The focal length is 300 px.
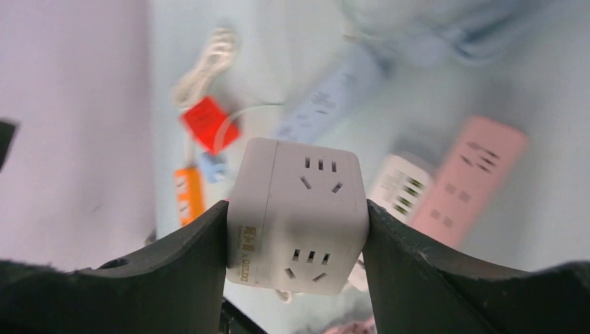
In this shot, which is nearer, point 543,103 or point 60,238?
point 543,103

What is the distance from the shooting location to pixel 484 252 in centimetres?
27.4

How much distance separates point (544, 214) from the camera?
9.50 inches

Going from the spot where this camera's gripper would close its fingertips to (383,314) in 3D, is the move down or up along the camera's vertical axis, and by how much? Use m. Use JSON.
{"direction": "down", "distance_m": 0.035}

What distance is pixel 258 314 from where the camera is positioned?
0.531 meters

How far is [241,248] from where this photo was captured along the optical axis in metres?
0.121

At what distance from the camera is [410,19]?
11.51 inches

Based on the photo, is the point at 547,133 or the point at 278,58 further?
the point at 278,58

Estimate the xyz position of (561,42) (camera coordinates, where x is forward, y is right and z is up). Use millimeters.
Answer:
(222, 197, 94)

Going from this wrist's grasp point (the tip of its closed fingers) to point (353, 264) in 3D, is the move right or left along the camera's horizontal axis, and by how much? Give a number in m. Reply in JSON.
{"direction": "right", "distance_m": 0.024}

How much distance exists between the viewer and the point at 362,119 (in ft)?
1.126

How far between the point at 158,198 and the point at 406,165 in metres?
0.664

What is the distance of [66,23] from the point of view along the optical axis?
62.2 cm

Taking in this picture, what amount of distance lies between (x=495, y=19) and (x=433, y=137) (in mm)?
107

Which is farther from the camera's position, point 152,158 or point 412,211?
point 152,158

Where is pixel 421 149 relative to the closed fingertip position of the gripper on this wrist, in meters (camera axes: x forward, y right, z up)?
(0.152, 0.127, 0.036)

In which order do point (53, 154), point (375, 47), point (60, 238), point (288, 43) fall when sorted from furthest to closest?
point (60, 238) → point (53, 154) → point (288, 43) → point (375, 47)

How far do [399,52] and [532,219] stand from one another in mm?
192

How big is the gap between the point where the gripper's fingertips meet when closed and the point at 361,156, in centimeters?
21.7

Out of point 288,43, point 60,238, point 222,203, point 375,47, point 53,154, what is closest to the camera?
point 222,203

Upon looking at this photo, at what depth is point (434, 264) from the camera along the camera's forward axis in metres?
0.069

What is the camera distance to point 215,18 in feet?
1.658

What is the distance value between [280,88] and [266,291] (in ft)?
1.097

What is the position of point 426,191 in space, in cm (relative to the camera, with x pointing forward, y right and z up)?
(27.4, 11.9, -2.1)

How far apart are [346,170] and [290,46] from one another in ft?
1.025

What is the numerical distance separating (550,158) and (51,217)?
0.889m

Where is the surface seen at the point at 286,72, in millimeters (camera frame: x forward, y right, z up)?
(413, -15, 132)
